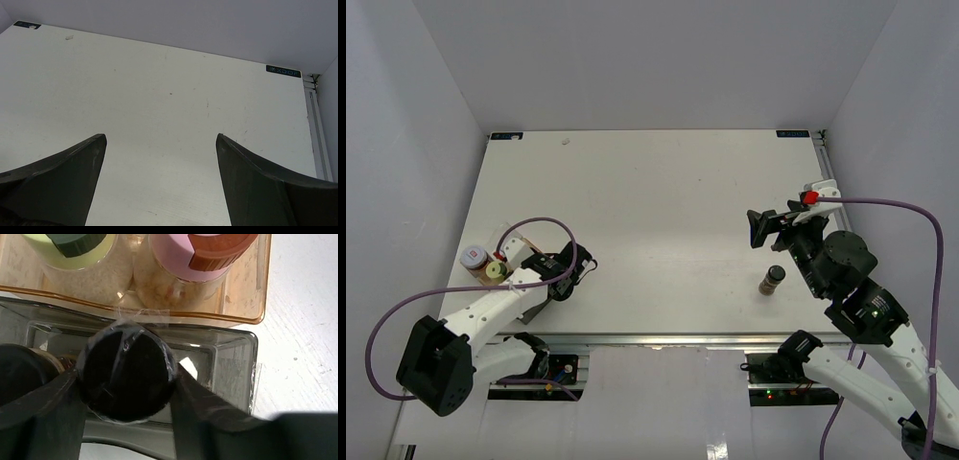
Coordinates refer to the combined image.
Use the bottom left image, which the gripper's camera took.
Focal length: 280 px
**Question:** How about the black-capped jar seen at [126, 370], does it exceed 0.076 metres across? (Y/N)
**Answer:** N

**Question:** I'd like to know which is nearer the camera: the amber tray seen at [251, 302] or the black-capped jar seen at [126, 370].
**Answer:** black-capped jar

